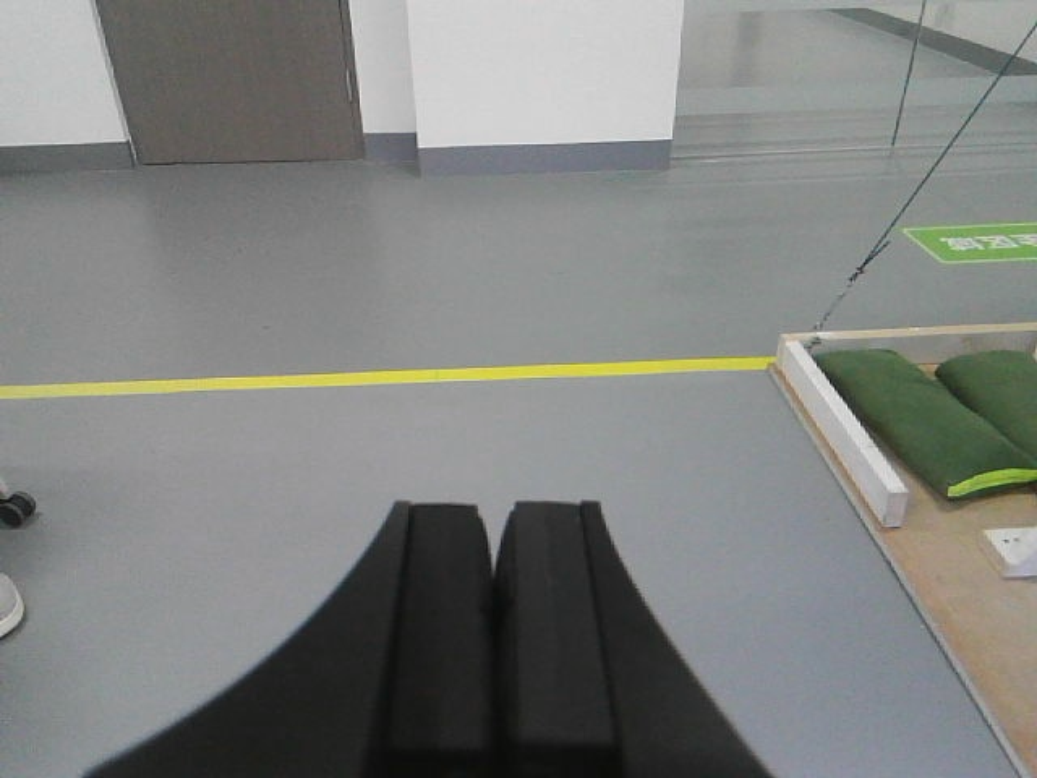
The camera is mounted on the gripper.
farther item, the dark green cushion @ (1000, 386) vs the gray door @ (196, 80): The gray door.
